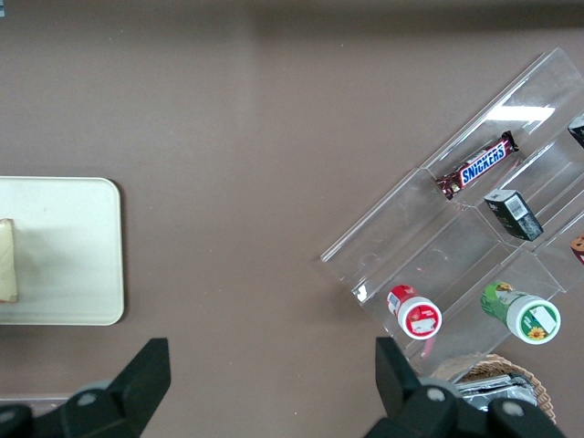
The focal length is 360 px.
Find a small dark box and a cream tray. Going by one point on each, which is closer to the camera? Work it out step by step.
Small dark box: at (511, 214), depth ≈ 47.3 cm
Cream tray: at (83, 247), depth ≈ 61.7 cm
Compare the depths: 47.3 < 61.7
Closer to the camera: small dark box
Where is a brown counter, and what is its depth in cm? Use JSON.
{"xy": [229, 137], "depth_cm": 60.1}
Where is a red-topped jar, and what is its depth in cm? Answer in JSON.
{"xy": [415, 313], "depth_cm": 43.9}
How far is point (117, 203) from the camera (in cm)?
60.7
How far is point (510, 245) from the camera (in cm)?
59.3
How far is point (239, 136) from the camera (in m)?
0.60
